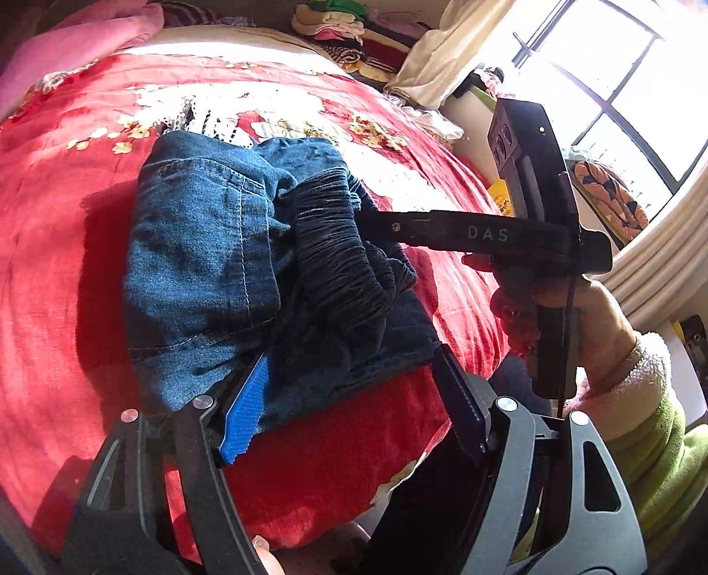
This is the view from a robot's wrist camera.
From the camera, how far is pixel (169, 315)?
Its depth is about 0.091 meters.

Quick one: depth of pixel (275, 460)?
Roughly 0.118 meters.

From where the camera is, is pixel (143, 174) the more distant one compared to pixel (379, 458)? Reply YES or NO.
NO

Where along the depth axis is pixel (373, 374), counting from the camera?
0.152 meters from the camera.

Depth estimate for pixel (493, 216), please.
About 0.117 meters from the camera.

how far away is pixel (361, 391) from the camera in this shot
Roughly 0.157 meters from the viewpoint.

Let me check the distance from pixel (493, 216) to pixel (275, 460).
approx 0.167 meters

